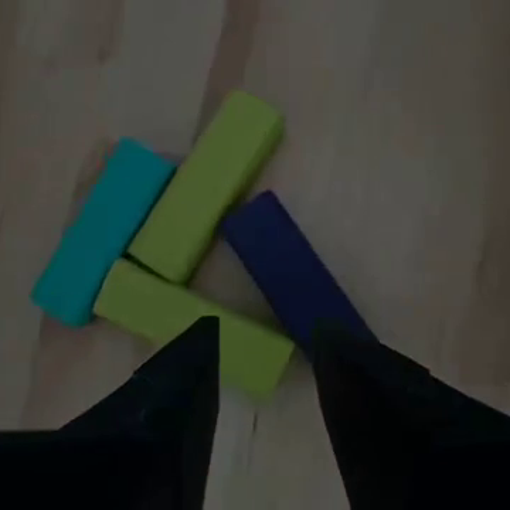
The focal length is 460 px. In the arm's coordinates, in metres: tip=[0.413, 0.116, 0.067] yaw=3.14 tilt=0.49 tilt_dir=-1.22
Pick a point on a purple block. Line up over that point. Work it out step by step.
Purple block: at (295, 281)
Spot straight below the gripper: (282, 324)
Error right in the image ≈ 0.005 m
Error up in the image ≈ 0.015 m
Image right, in the arm's axes = (cos(yaw), sin(yaw)) = (cos(3.14), sin(3.14)) = (-1.000, 0.002)
Image up, in the arm's axes = (-sin(yaw), cos(yaw)) = (-0.002, -1.000)
Move = error right * image right + error up * image up = 0.005 * (-1.000, 0.002) + 0.015 * (-0.002, -1.000) = (-0.005, -0.015) m
Goal = tip + move = (0.413, 0.116) + (-0.005, -0.015) = (0.408, 0.101) m
Length of the move = sqrt((-0.005)^2 + (-0.015)^2) = 0.016 m
Lined up before the move (within 0.02 m)? 0.016 < 0.02, so yes
